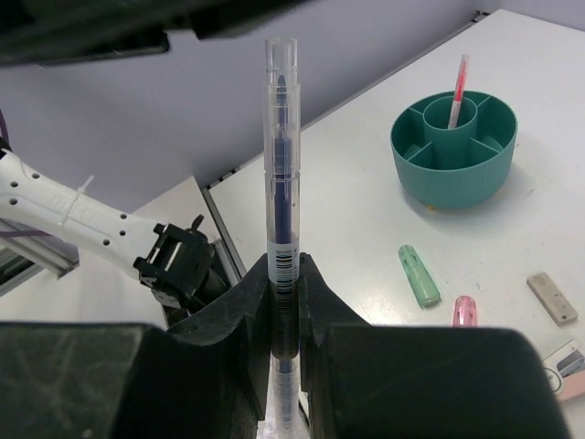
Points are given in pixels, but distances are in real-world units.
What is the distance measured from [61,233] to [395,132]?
0.430 meters

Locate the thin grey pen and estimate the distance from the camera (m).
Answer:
[281,155], 0.096 m

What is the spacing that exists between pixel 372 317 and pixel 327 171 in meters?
0.270

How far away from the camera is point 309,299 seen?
95mm

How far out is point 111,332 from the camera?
0.034 m

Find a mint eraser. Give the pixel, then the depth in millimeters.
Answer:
(419, 275), 439 millimeters

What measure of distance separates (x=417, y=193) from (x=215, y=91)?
1.313 ft

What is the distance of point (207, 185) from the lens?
0.745m

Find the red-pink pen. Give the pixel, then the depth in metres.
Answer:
(459, 87), 0.432 metres

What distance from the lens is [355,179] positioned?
583 millimetres

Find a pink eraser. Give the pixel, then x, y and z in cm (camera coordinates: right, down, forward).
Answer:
[463,310], at (18.3, 10.5, 39.9)

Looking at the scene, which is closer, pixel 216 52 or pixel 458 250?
pixel 458 250

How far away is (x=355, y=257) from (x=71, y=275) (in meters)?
0.544

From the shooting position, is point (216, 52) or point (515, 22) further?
point (515, 22)

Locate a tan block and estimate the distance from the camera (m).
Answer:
(553, 297), 0.376 m

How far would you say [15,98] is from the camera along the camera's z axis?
523 millimetres

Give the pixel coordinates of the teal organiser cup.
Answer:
(455,160)

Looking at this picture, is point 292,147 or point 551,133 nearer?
point 292,147

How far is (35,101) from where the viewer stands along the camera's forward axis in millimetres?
535

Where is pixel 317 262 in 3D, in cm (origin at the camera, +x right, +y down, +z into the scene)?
(2.5, 6.4, 51.4)

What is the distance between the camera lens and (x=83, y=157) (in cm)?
61.4

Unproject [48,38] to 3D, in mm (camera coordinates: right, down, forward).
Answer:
(-65, -46, 92)

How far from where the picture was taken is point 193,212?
0.657 meters
